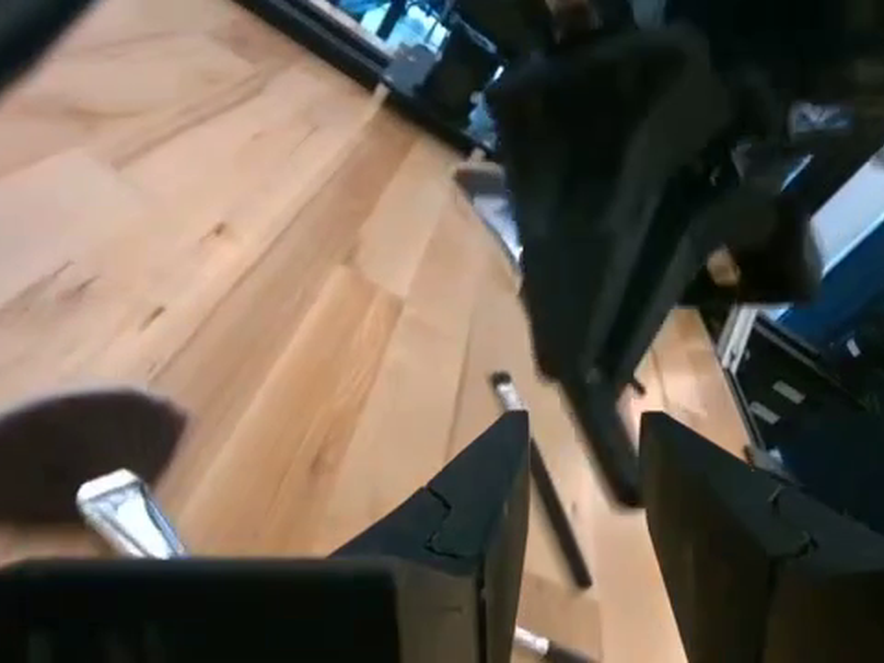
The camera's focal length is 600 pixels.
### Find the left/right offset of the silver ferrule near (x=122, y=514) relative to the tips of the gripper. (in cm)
13.3 cm to the left

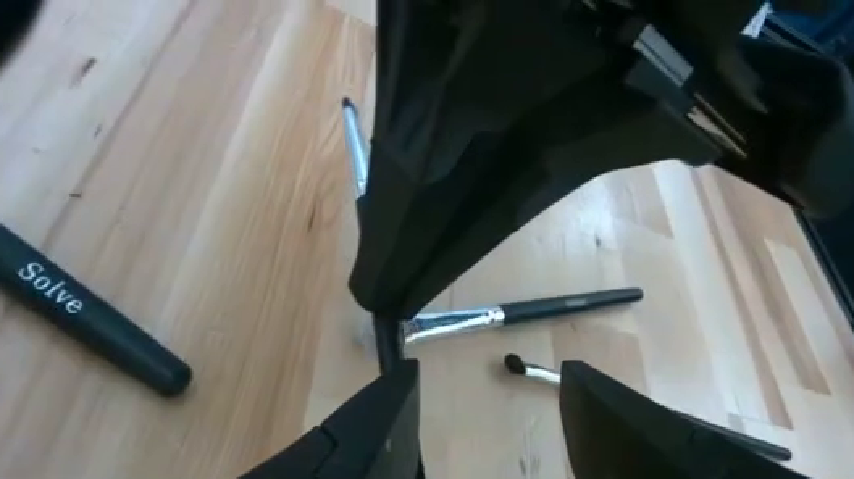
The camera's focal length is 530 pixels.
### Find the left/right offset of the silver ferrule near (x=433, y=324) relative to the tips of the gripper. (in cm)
1.5 cm to the left

